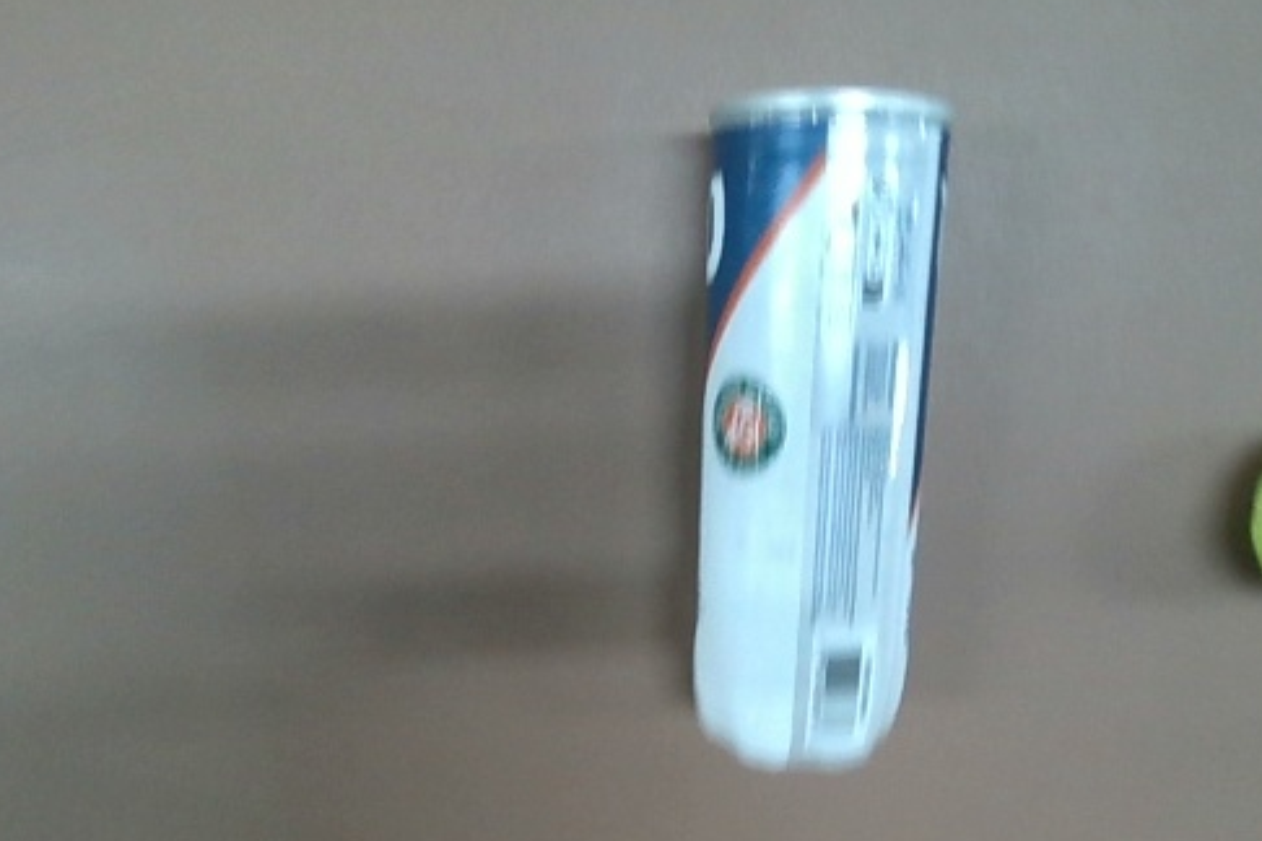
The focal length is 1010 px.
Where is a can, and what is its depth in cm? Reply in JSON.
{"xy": [827, 180], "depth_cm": 28.2}
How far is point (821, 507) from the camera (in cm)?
31.1
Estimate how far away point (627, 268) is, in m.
0.35
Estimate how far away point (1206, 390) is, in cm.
36.7
